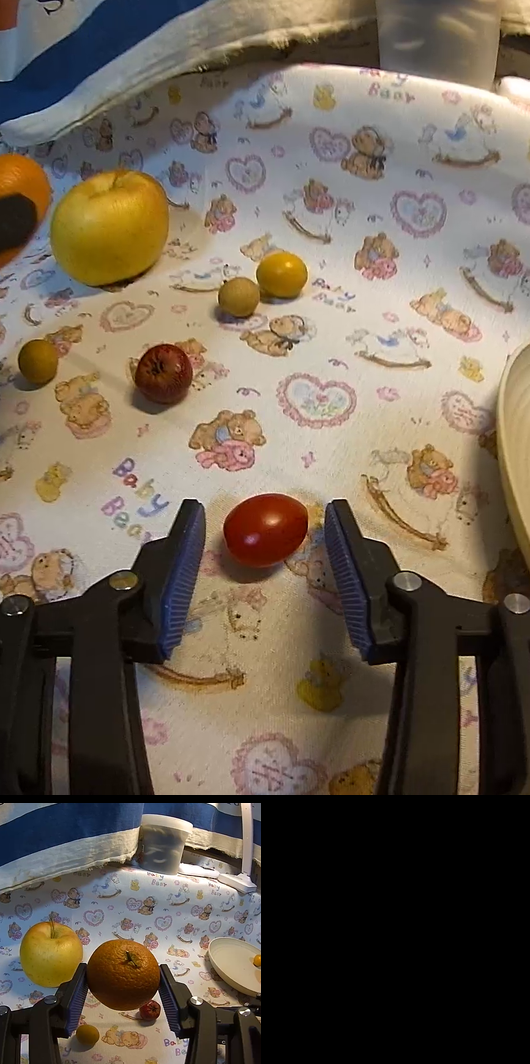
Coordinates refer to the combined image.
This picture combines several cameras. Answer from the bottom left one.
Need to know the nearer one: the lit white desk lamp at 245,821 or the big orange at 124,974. The big orange, it seems.
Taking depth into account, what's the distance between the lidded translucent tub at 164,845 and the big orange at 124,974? 25.8 cm
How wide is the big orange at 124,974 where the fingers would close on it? About 4.5 cm.
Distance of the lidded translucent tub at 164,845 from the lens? I'd say 27.3 cm.
